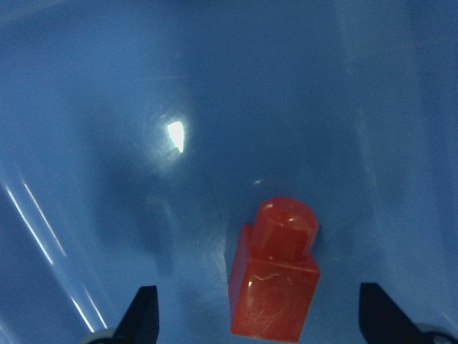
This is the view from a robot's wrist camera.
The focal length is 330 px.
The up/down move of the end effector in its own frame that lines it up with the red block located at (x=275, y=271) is 0.020 m up.
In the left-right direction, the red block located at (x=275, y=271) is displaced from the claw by 0.006 m to the right.
